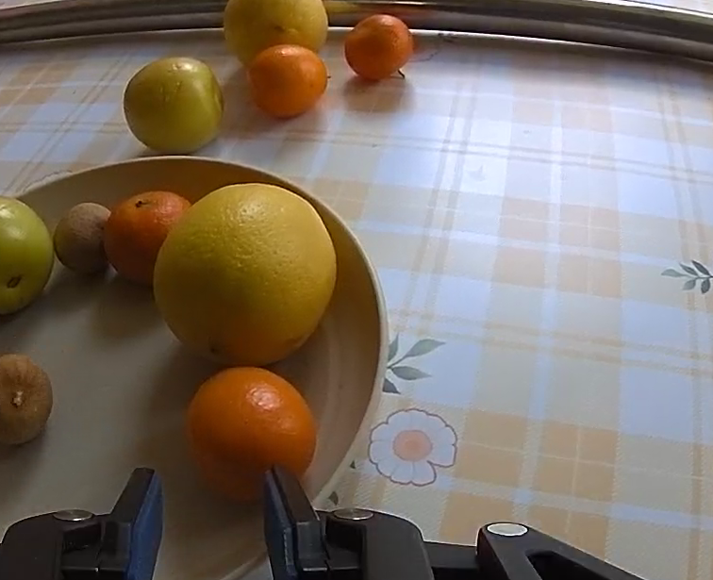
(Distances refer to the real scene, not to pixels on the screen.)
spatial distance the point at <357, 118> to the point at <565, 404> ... 18.0 cm
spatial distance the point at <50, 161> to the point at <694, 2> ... 42.1 cm
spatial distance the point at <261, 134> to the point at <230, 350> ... 15.7 cm
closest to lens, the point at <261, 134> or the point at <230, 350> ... the point at <230, 350>
